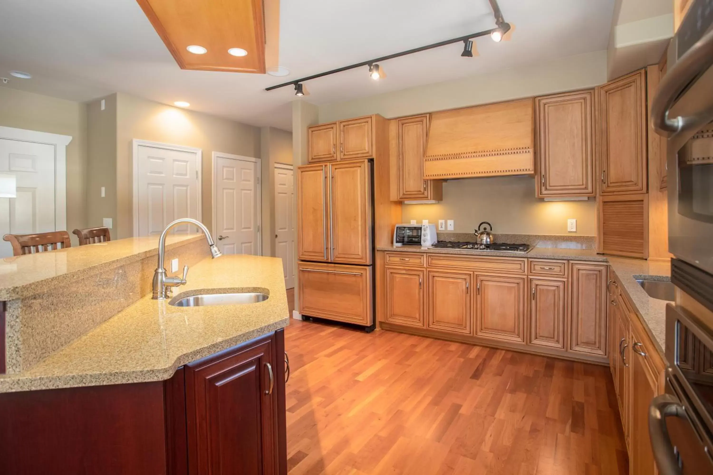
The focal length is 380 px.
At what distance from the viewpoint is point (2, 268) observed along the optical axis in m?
1.23

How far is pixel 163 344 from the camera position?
116cm

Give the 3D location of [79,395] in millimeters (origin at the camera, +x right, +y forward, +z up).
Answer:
(-718, 982, -409)

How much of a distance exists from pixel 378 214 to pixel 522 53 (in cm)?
193

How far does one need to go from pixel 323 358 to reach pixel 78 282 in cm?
233

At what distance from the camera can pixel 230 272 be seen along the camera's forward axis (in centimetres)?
249

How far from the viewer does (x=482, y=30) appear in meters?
2.81

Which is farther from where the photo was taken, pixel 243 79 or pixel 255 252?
pixel 255 252

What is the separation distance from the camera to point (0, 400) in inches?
37.1

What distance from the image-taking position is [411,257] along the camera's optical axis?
151 inches

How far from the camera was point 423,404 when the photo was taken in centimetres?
249

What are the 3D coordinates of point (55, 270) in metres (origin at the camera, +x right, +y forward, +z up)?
(-0.93, 1.17, -0.10)

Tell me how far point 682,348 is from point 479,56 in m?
3.11

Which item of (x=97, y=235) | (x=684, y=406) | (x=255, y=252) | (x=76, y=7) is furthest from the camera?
(x=255, y=252)

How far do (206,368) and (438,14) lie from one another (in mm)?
2614

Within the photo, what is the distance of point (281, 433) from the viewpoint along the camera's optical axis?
4.87ft

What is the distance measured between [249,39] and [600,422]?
306 cm

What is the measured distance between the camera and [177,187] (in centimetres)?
470

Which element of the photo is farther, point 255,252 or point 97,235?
point 255,252

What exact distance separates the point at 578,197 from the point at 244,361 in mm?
3205

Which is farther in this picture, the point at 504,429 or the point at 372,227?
the point at 372,227

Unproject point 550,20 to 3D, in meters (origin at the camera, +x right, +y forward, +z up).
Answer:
(1.36, 2.65, 1.52)

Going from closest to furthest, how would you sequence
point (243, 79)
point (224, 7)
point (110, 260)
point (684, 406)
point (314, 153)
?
point (684, 406) → point (110, 260) → point (224, 7) → point (243, 79) → point (314, 153)
